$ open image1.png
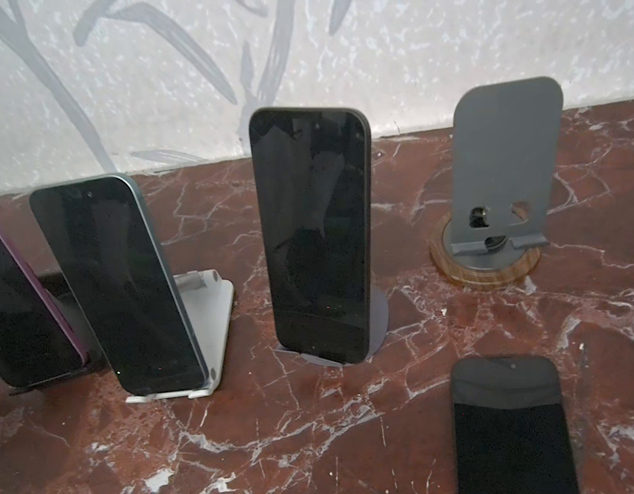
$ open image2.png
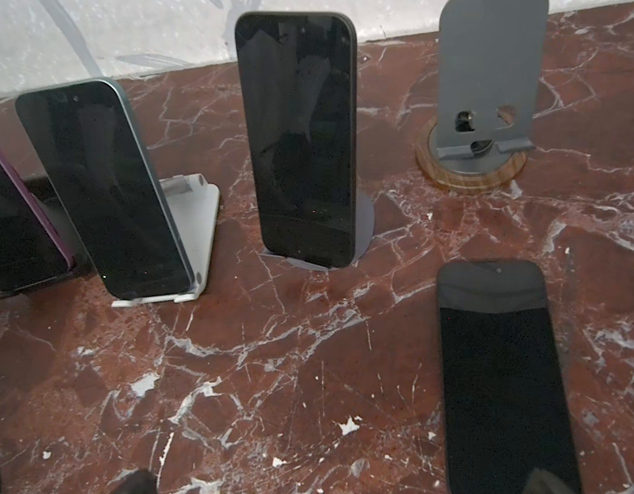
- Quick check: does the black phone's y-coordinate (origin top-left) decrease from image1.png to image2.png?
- Yes.
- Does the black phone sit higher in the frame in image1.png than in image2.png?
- No.
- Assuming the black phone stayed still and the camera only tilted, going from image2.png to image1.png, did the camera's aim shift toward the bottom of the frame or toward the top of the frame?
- Toward the top of the frame.
